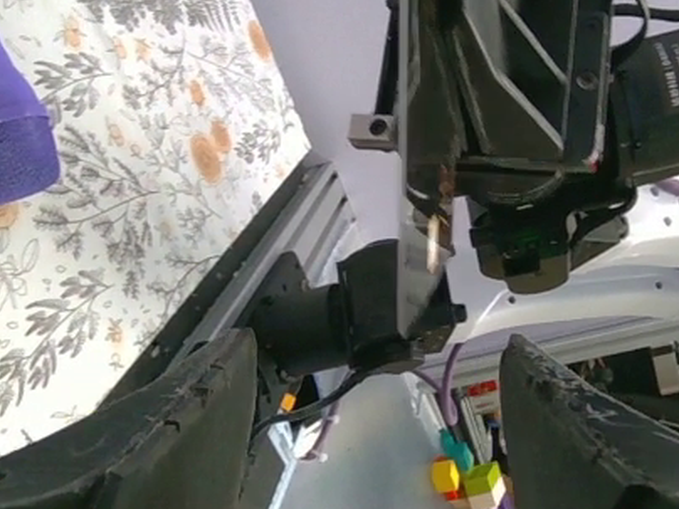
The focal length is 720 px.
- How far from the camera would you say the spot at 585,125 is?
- 20.9 cm.
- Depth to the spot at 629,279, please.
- 48.9 cm.
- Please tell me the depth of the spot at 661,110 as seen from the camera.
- 28.3 cm.
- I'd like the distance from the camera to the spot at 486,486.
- 88.7 cm.
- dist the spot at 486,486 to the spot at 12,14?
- 73.6 cm.
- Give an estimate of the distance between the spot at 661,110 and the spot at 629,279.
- 23.1 cm.
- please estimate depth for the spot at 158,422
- 9.5 cm.
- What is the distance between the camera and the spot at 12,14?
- 40.2 cm.
